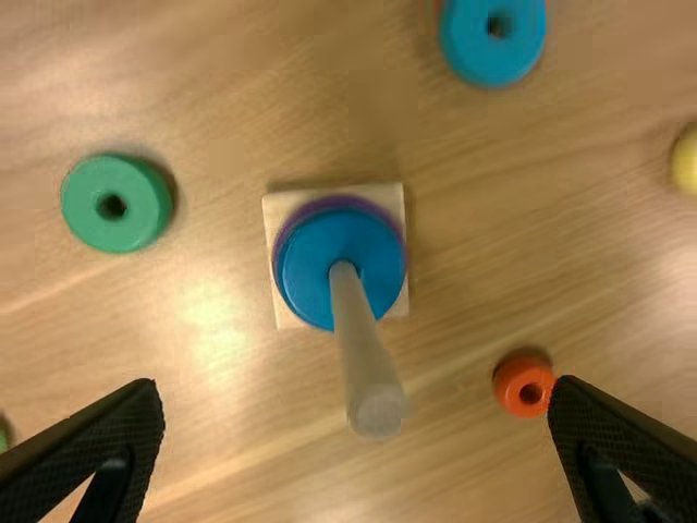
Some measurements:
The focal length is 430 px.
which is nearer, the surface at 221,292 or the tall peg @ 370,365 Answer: the tall peg @ 370,365
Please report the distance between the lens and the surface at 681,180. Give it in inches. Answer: 11.1 in
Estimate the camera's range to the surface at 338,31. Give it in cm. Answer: 24.9 cm
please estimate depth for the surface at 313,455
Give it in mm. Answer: 308 mm
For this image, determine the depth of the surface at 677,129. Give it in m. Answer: 0.285 m
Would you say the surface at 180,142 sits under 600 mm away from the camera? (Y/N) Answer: Y
